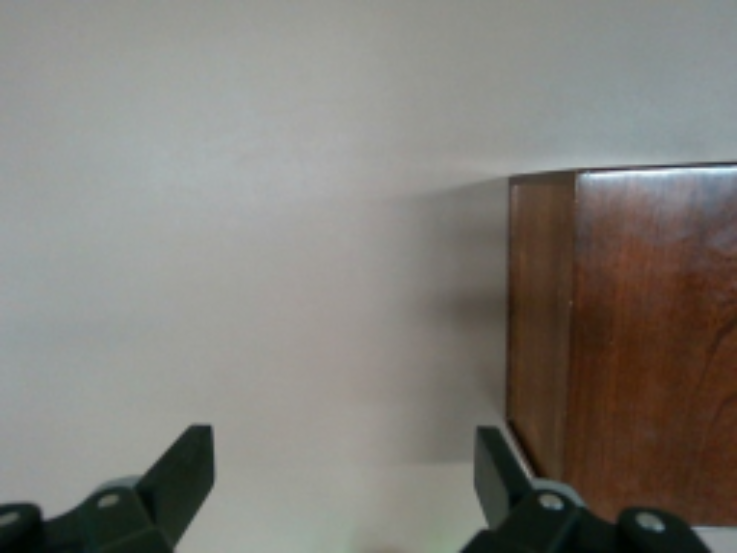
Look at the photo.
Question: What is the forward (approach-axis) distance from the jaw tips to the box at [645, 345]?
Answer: That'd be 22.9 cm.

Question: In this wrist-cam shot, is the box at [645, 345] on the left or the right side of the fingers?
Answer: I'd say right.

